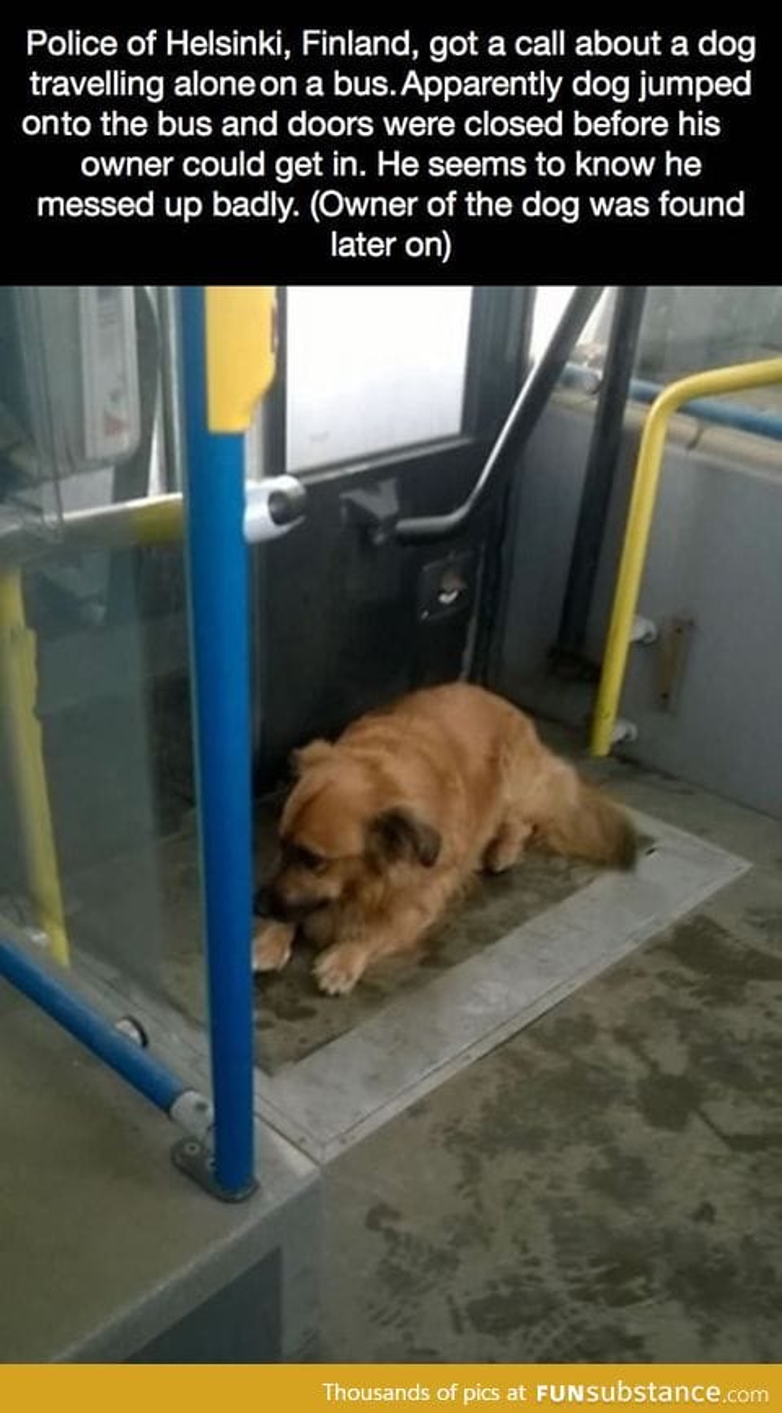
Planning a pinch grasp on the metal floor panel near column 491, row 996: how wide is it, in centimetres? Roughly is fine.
approx. 13 centimetres
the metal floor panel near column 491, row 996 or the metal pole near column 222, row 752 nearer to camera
the metal pole
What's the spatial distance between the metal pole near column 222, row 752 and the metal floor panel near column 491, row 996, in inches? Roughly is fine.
approx. 42 inches
